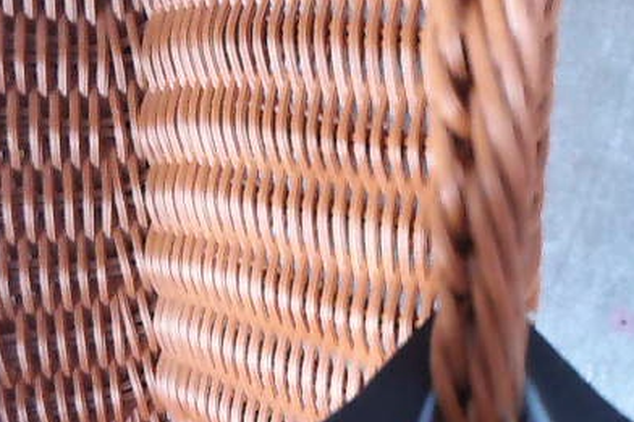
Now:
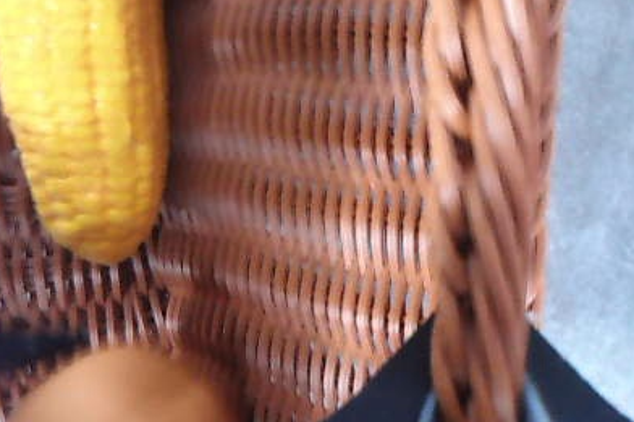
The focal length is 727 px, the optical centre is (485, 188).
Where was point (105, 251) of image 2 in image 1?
out of view
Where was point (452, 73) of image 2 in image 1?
moved
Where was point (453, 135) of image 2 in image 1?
moved
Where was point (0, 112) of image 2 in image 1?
out of view
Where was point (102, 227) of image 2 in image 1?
out of view
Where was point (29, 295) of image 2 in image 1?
out of view
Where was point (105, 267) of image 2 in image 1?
out of view
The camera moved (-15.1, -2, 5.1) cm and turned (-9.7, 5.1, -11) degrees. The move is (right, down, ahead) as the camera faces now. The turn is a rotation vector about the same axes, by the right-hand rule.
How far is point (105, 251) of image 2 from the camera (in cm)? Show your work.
In image 1: out of view, so can't triangulate
Estimated depth ≈ 22.0 cm
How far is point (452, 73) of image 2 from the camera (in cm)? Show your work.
In image 1: it moved, so can't triangulate
Estimated depth ≈ 9.4 cm
